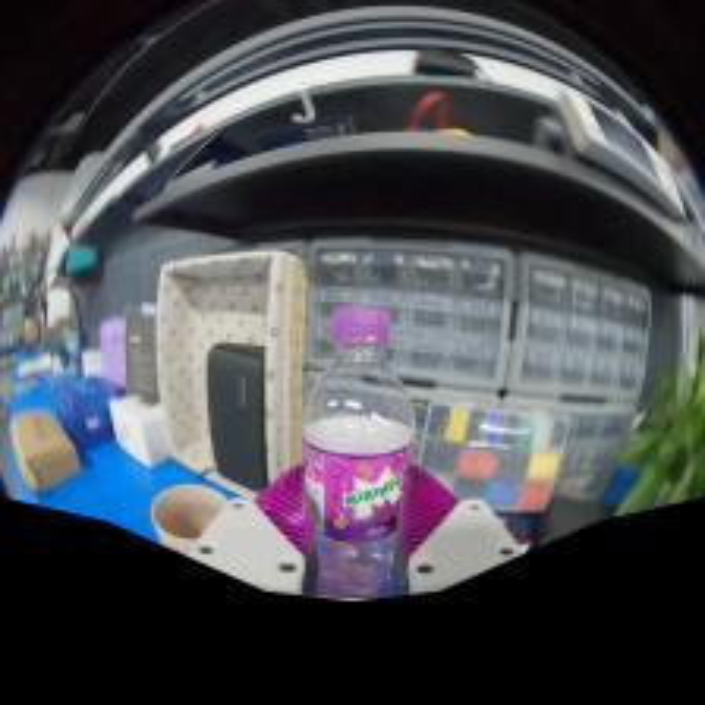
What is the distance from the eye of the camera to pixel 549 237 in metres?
0.35

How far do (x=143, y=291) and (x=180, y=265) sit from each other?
67.4cm

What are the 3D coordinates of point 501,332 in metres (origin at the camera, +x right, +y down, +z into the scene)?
(0.182, -0.024, 0.303)

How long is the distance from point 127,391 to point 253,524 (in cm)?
57.0

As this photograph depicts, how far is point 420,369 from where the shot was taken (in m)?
0.35

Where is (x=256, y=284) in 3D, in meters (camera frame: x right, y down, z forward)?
(-0.144, -0.099, 0.383)

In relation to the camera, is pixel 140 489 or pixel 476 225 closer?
pixel 140 489

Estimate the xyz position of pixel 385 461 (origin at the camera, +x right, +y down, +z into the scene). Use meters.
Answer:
(0.012, 0.042, 0.099)

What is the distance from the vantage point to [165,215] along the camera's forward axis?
34.4cm

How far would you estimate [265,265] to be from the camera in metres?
0.32

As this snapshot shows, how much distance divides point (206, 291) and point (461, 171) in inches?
16.52

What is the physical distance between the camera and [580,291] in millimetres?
261

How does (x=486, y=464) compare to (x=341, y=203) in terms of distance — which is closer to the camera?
(x=486, y=464)

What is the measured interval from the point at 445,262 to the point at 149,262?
3.174ft

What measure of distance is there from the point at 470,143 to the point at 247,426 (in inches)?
15.69

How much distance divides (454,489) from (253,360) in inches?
11.33

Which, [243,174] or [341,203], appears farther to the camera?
[341,203]

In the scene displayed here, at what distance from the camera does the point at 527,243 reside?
0.41m

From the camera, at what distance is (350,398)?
0.10 m

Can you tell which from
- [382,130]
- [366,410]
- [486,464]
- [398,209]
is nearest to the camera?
[366,410]

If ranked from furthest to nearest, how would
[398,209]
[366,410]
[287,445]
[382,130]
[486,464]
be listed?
1. [382,130]
2. [398,209]
3. [287,445]
4. [486,464]
5. [366,410]

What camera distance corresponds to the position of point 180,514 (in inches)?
8.73

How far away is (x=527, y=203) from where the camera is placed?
0.802 ft
